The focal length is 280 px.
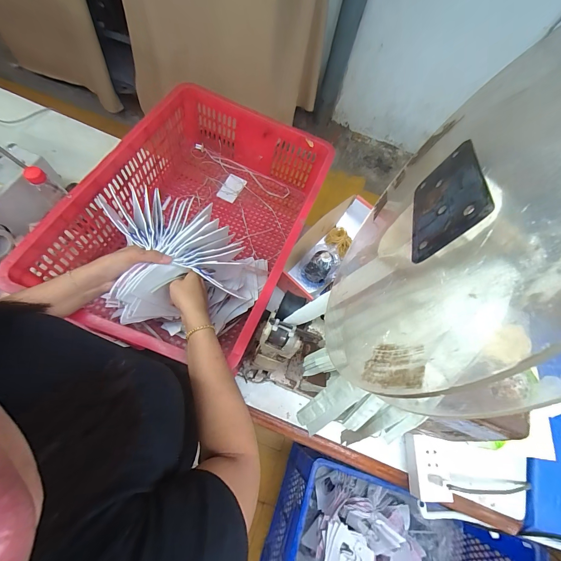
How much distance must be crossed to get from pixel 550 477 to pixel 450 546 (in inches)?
31.45

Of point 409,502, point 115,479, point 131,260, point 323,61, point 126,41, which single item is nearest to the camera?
point 115,479

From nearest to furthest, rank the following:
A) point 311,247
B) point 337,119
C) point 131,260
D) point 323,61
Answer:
1. point 131,260
2. point 311,247
3. point 323,61
4. point 337,119

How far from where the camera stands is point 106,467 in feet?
0.60

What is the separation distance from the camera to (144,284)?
1.433 ft

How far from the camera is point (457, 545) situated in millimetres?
1129

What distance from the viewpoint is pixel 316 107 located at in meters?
1.86

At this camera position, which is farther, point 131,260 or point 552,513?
point 552,513

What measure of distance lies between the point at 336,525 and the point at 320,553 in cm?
10.4

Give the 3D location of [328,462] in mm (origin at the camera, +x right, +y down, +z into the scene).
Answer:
(154, 582, 908)

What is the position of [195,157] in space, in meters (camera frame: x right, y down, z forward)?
(-0.252, -0.361, 0.835)

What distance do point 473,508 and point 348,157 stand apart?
1850 millimetres

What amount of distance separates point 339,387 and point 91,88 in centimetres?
210.4

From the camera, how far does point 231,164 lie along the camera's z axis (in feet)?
2.72

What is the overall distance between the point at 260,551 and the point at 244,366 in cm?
103.8

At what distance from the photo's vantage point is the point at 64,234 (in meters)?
0.54

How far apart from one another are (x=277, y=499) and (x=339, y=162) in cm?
189.1

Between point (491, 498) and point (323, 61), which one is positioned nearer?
point (491, 498)

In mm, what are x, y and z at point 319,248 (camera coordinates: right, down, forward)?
(95, -79, 690)

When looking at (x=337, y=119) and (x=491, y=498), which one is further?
(x=337, y=119)

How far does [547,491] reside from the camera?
639 millimetres

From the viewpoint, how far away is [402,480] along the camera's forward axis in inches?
24.40

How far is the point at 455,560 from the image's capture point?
1.11 metres
